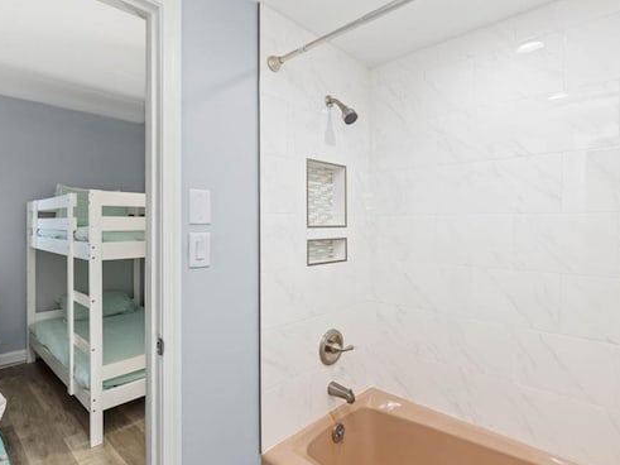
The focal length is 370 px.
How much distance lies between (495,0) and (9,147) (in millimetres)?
3838

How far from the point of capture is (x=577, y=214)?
4.49 ft

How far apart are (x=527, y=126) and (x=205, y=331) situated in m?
1.50

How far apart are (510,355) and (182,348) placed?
132cm

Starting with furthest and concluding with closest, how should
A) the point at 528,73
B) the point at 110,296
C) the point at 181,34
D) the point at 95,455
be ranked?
the point at 110,296
the point at 95,455
the point at 528,73
the point at 181,34

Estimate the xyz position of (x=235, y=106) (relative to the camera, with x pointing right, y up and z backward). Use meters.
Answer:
(-0.28, 0.48, -1.41)

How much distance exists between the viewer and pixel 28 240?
339 centimetres

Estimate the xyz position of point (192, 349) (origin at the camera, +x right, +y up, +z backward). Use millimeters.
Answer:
(-401, -399, -1310)

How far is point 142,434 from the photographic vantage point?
93.3 inches

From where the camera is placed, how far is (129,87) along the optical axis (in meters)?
3.03

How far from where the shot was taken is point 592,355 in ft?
4.45

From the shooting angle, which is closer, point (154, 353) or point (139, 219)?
point (154, 353)

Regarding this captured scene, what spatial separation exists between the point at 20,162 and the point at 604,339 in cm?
427

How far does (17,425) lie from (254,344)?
6.60 ft

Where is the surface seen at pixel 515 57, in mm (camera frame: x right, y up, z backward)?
(873, 742, -1508)

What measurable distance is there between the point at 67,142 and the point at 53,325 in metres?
1.67

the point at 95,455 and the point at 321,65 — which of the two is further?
the point at 95,455

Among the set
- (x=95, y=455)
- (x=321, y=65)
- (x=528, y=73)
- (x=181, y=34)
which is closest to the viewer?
(x=181, y=34)

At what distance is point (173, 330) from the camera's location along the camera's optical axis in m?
1.24

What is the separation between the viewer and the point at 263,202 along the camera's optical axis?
1511mm

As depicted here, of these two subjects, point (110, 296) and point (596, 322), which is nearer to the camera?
point (596, 322)

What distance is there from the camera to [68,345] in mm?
2595

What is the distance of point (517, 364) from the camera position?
154 centimetres
